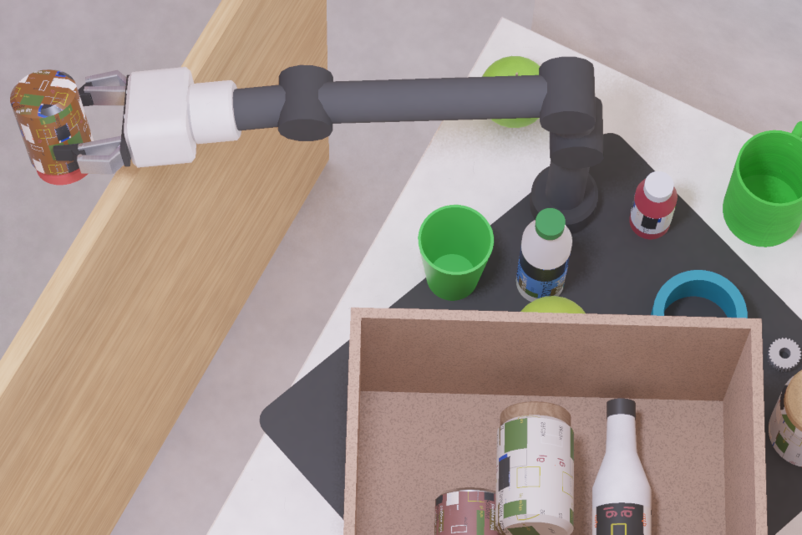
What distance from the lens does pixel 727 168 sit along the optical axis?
117.34 inches

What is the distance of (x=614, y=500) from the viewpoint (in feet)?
9.102

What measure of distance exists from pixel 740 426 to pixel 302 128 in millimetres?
527

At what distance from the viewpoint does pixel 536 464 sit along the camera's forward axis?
8.934 feet

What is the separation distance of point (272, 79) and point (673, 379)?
25.84 inches

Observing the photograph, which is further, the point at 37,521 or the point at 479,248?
the point at 37,521

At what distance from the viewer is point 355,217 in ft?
11.994

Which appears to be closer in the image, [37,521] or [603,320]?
[603,320]

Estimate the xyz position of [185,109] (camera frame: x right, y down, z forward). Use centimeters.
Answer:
(-21.4, -15.7, 273.1)

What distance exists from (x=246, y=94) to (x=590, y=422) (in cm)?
50.0

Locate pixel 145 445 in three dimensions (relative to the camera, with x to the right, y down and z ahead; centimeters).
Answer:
(-32.0, 22.3, 344.7)

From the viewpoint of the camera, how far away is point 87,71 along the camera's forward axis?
12.232ft

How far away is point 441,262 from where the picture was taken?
292.8 centimetres

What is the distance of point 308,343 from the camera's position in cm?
358.9

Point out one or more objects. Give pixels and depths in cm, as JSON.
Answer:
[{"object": "gear", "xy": [789, 349], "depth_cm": 289.1}, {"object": "bottle", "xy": [653, 206], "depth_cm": 287.6}]

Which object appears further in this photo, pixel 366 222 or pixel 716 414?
pixel 366 222

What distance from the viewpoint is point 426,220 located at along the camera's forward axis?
283.7 cm

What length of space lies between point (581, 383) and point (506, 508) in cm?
18.7
